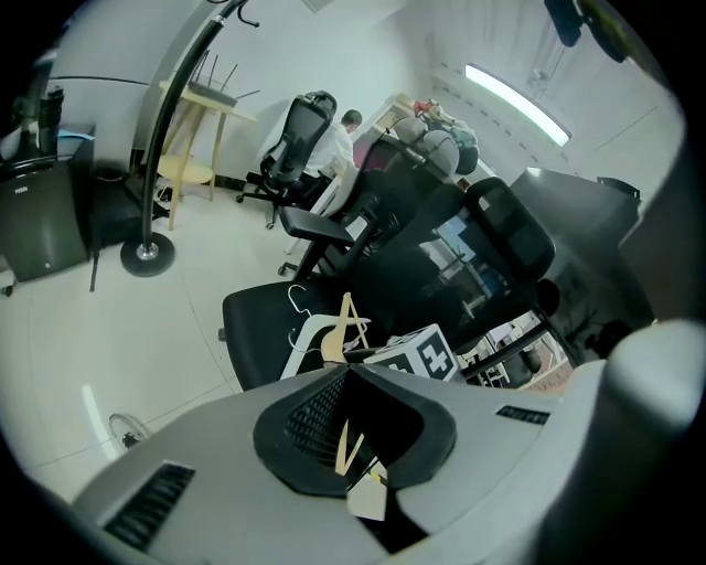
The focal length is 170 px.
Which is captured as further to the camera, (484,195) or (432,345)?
(484,195)

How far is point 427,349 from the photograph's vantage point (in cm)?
16.6

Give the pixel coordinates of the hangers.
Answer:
(330, 331)

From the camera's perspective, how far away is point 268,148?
3.858 ft

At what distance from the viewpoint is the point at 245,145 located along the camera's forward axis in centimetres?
100.6

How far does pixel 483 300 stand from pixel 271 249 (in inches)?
51.81

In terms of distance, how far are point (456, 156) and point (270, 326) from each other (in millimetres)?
777

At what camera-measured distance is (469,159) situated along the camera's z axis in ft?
1.61

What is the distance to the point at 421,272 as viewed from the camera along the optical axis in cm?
53.4

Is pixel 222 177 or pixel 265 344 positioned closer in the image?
pixel 265 344

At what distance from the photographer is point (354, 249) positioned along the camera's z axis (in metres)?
0.79

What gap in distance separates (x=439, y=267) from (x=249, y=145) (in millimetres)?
1642

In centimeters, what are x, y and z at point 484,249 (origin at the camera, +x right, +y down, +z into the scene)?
(44.0, -9.6, 46.0)

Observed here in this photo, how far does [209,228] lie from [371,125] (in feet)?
7.38

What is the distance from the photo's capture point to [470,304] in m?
0.48

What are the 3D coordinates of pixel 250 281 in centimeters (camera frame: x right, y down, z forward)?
(-60.9, 1.8, 92.6)

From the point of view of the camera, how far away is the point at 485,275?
46.1cm

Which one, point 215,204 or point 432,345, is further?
point 215,204
